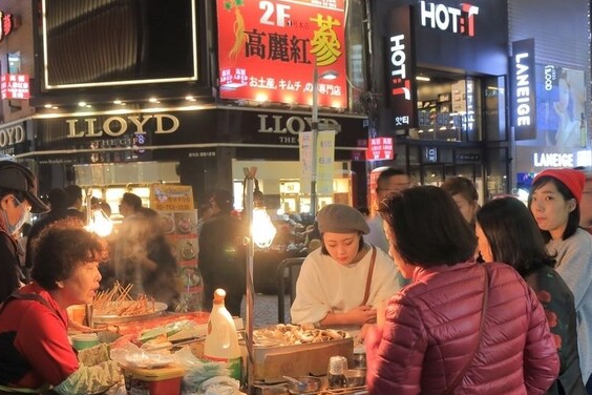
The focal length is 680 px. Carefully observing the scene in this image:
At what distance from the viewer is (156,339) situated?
157 inches

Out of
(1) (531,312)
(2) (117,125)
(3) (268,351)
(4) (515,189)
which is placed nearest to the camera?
(1) (531,312)

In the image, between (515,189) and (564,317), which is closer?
(564,317)

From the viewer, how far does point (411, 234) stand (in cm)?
262

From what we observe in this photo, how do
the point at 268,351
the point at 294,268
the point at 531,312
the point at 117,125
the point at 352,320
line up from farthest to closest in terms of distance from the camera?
1. the point at 117,125
2. the point at 294,268
3. the point at 352,320
4. the point at 268,351
5. the point at 531,312

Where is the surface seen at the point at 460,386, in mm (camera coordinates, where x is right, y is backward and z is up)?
(593, -2462, -682)

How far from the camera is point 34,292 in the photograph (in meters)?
3.07

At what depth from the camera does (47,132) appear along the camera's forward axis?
57.6ft

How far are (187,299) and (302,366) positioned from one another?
209 inches

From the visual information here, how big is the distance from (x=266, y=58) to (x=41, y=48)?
591cm

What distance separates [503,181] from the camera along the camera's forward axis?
75.9 ft

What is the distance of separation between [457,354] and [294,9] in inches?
658

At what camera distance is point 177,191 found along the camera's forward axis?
871cm

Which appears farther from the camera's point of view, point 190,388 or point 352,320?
point 352,320

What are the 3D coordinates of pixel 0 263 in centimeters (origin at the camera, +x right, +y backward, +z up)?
(-168, -375, -37)

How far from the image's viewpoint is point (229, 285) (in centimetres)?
859

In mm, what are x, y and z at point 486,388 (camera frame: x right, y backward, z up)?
(698, -2507, -701)

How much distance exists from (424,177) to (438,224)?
63.5 feet

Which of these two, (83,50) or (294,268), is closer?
(294,268)

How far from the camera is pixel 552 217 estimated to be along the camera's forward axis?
14.0ft

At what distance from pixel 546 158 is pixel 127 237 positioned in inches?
805

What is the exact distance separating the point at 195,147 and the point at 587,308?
13720 millimetres

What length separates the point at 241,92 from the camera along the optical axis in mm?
17243
